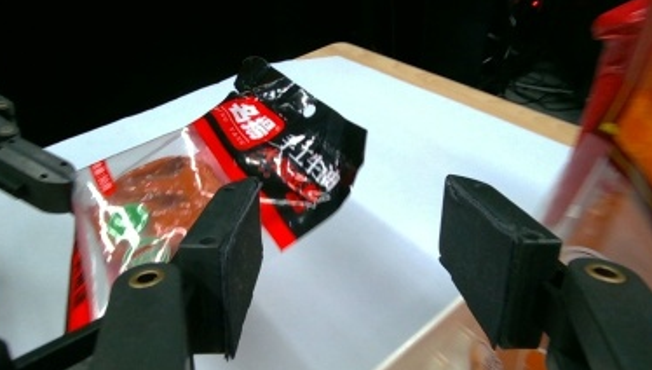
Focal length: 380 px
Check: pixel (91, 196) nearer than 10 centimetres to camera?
Nope
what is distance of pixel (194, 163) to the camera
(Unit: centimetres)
18.9 centimetres
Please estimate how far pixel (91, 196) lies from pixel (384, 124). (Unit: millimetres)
334 millimetres
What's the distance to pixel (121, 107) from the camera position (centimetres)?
108.5 centimetres
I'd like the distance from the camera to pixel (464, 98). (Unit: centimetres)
49.6 centimetres
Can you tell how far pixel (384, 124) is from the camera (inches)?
17.6 inches
